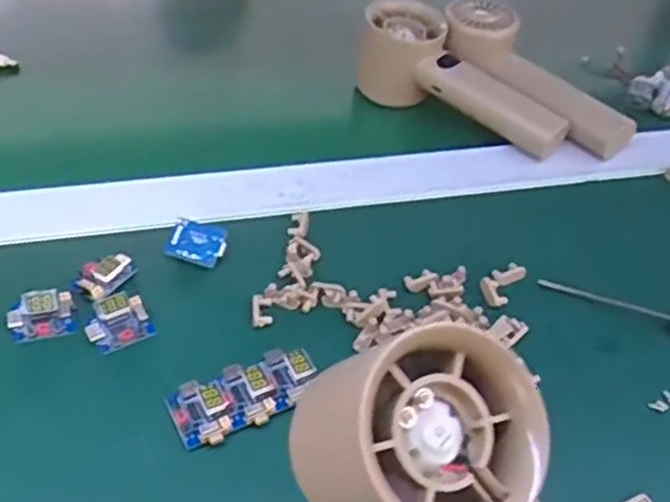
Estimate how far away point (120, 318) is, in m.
0.349
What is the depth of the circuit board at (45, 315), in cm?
35.4
